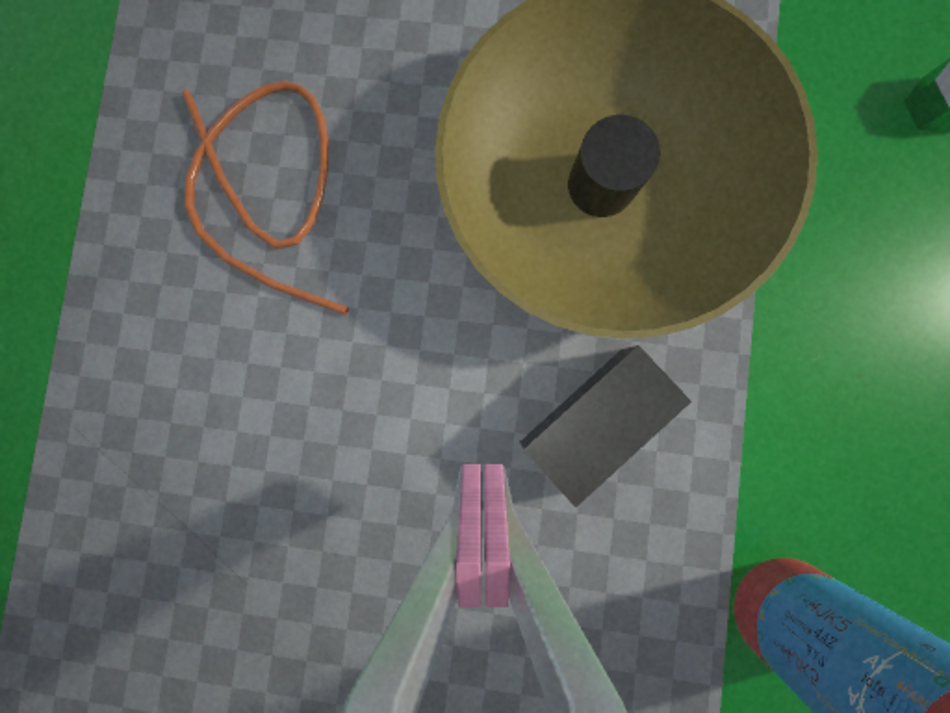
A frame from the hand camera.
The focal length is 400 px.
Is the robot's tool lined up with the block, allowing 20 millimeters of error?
no

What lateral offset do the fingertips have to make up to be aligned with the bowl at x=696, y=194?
right by 97 millimeters

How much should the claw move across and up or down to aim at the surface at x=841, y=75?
right by 170 millimeters, up by 143 millimeters

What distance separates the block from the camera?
162 millimeters

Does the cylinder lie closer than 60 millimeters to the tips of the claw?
no

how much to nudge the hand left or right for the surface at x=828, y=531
right by 153 millimeters

